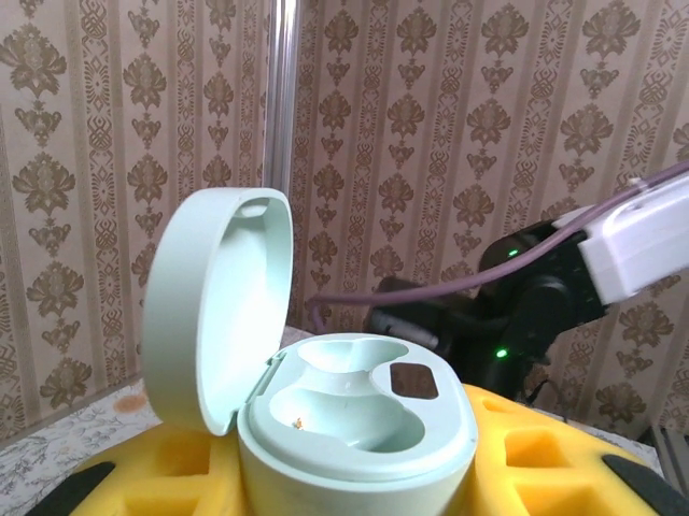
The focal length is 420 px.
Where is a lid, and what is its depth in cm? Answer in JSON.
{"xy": [216, 303], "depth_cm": 7.6}
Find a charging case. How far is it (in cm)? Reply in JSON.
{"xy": [355, 424], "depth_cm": 7.1}
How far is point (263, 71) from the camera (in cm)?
78.6
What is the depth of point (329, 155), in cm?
81.3
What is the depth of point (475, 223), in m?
0.710
